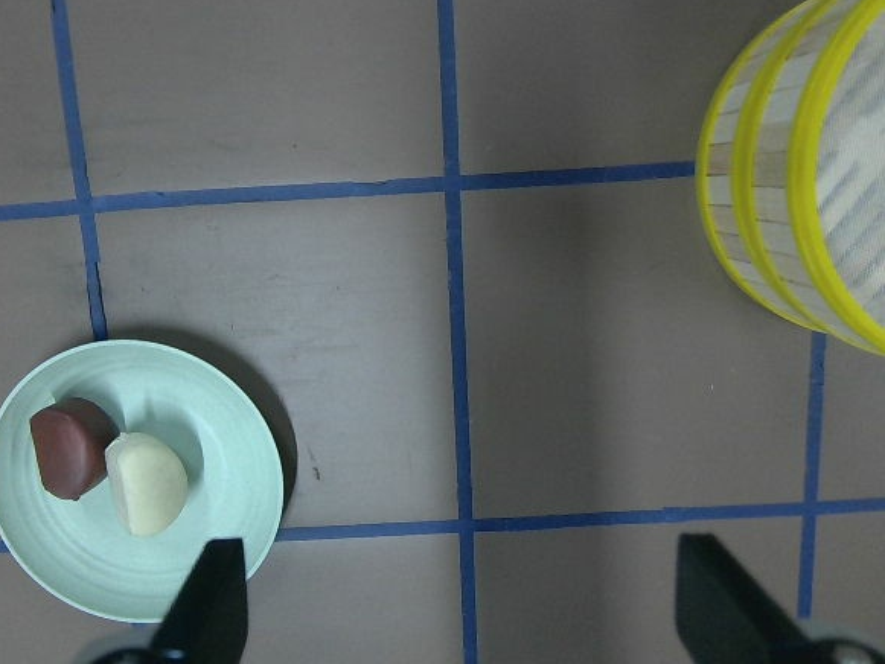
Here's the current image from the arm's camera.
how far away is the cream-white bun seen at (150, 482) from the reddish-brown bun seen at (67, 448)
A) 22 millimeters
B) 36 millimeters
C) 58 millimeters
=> C
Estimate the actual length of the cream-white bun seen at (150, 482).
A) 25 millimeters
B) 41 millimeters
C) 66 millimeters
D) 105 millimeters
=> C
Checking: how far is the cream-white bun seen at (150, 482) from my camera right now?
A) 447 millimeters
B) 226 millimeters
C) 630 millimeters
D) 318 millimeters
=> A
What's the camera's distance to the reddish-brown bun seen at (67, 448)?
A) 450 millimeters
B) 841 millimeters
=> A
